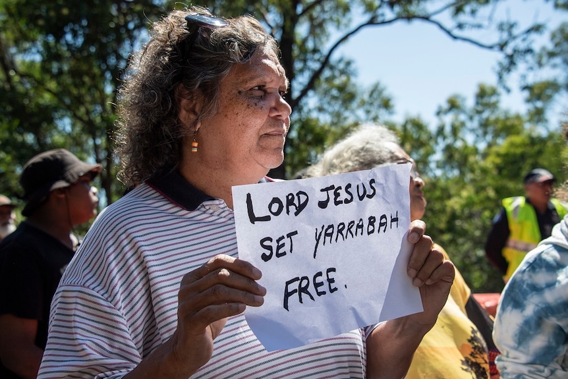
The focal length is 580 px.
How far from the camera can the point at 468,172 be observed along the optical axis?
13.8 metres

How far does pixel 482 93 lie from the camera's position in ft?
95.0

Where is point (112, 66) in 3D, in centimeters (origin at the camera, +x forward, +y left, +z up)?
(689, 204, 146)

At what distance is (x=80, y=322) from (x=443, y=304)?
1024mm

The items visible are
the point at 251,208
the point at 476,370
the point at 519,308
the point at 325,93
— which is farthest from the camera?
the point at 325,93

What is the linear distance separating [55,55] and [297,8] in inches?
132

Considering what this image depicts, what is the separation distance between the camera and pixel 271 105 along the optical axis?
1825 mm

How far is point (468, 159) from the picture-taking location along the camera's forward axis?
1355 centimetres

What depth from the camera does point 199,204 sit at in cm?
174

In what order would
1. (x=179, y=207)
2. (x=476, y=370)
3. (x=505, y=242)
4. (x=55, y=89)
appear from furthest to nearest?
1. (x=55, y=89)
2. (x=505, y=242)
3. (x=476, y=370)
4. (x=179, y=207)

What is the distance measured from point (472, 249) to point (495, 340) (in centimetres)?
1097

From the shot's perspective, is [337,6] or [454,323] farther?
[337,6]

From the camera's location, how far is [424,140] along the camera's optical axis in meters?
12.4

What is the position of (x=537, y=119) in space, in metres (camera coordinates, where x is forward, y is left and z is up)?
(28.70, -12.53, 3.46)

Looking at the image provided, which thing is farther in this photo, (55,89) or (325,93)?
(325,93)

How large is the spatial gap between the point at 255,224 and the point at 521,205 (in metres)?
5.16

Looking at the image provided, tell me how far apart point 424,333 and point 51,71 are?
7.29 meters

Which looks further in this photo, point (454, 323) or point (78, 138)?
point (78, 138)

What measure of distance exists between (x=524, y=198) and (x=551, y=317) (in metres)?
4.37

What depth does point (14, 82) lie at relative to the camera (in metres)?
9.23

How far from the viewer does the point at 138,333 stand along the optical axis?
1.55 metres

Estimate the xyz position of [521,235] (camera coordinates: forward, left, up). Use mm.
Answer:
(5828, -2386, -463)

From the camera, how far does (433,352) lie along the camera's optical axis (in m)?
2.39
